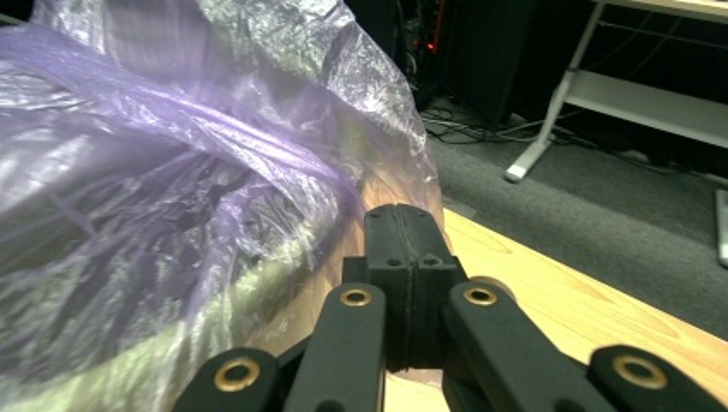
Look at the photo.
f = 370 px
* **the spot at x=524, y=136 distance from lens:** 1.85 metres
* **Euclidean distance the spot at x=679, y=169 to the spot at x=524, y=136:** 0.68 metres
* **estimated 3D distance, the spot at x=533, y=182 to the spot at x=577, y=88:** 0.45 metres
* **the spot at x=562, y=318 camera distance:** 0.31 metres
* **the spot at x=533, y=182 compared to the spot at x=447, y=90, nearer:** the spot at x=533, y=182
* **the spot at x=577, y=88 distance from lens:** 1.58 metres
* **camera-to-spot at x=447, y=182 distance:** 1.55 metres
